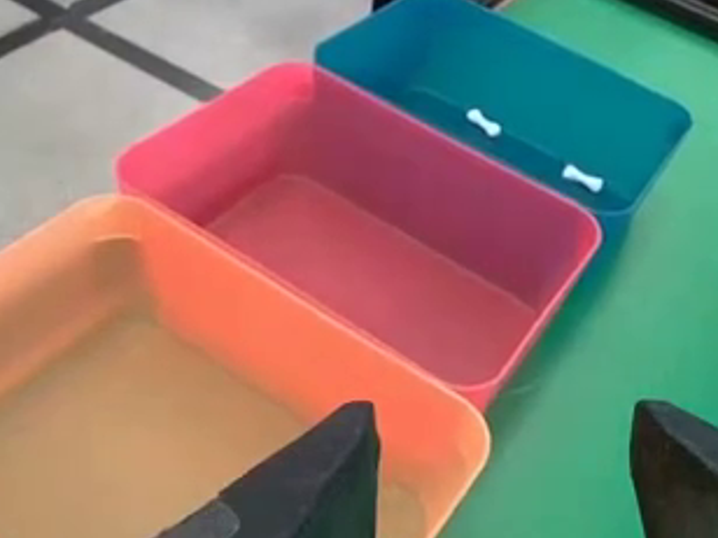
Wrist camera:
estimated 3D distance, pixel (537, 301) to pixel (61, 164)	130.5 cm
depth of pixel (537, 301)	37.8 cm
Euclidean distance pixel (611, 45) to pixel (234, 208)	35.8 cm
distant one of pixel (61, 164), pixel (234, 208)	pixel (61, 164)
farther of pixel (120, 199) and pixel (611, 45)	pixel (611, 45)
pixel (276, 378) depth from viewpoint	31.7 cm
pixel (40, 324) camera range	30.8 cm
